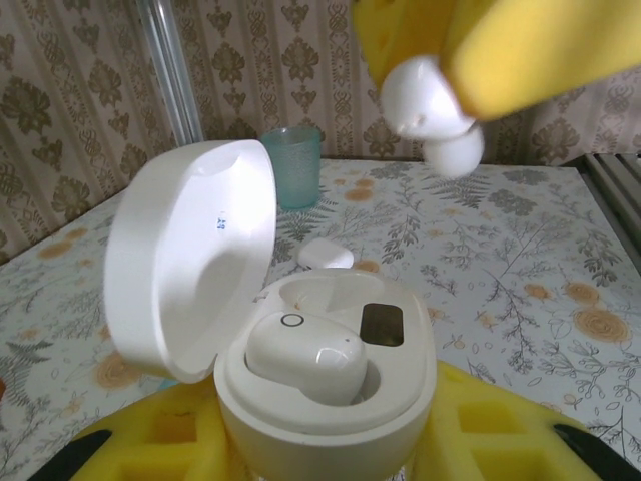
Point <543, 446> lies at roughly 5.5 cm from the camera.
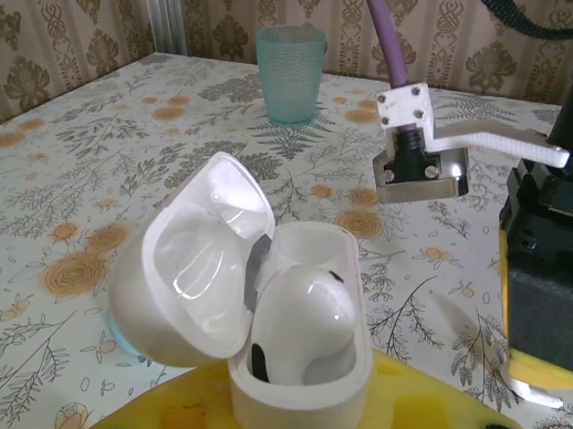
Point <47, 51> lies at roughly 57.8 cm from the camera.
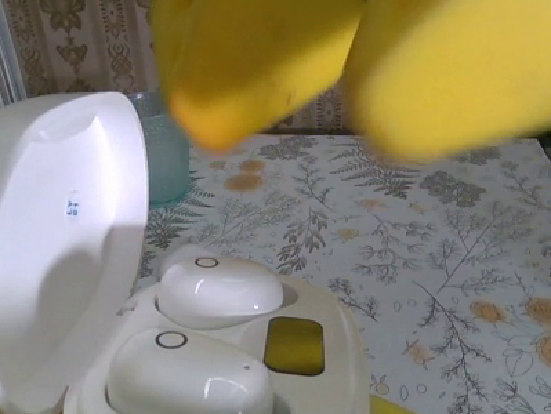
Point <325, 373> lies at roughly 7.2 cm from the camera.
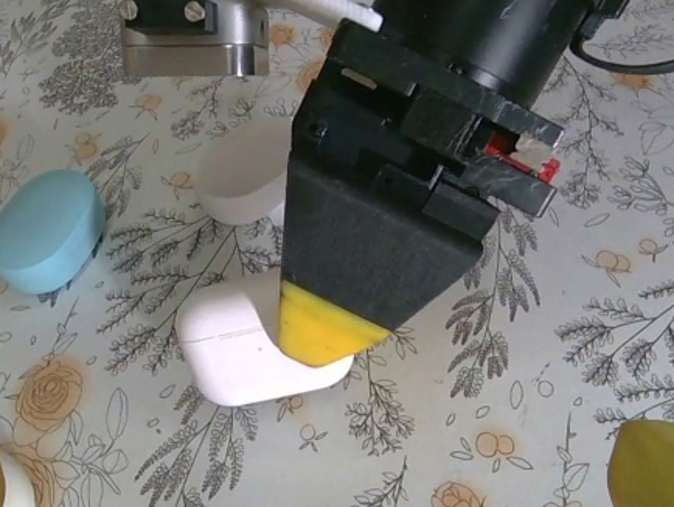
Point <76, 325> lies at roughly 25.4 cm from the camera.
